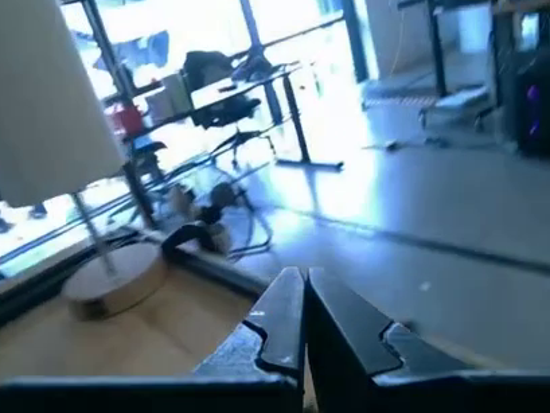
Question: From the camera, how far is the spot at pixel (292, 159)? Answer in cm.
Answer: 389.3

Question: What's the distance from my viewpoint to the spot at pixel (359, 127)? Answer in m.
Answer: 4.180

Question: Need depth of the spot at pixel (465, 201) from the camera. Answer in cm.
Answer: 240.5

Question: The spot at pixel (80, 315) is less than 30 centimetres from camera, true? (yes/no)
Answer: No.

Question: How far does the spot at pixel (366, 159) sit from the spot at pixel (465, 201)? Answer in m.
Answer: 1.098

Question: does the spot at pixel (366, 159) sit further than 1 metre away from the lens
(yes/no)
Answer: Yes.

